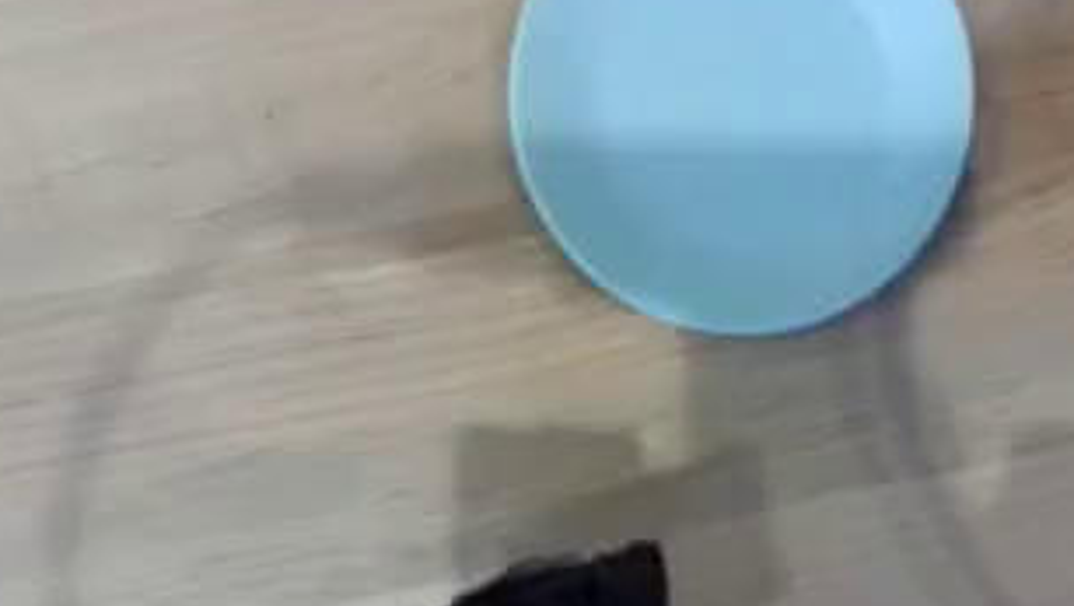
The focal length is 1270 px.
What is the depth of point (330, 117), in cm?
31.5
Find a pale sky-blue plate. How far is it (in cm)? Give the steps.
Location: (739, 43)
Opposite edges: (512, 94), (970, 94)
Span in pixels = 970 - 512 = 458 px
Real span ≈ 11.3 cm
Distance from the camera = focal length · real span / span in pixels = 1270 · 11.3 / 458 = 31.3 cm
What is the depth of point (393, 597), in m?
0.332
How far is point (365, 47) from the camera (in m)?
0.314
